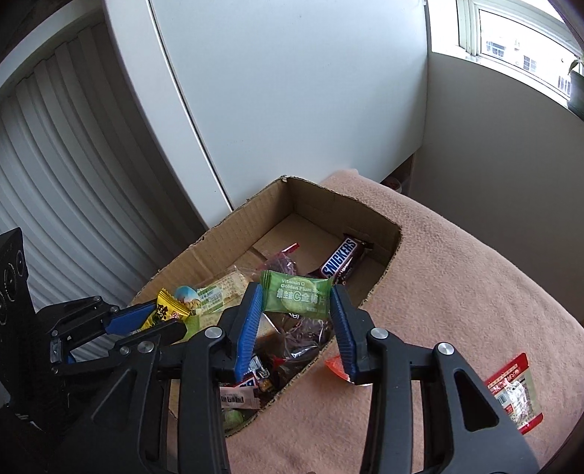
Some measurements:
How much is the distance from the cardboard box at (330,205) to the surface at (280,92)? 14.9 cm.
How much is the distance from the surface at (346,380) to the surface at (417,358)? 13.6 cm.
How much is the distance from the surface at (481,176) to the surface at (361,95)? 46.5 cm.
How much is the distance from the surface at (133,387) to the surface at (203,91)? 23.3 cm.
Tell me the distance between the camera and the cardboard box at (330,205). 25.5 cm.
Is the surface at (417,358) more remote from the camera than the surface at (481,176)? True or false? False.
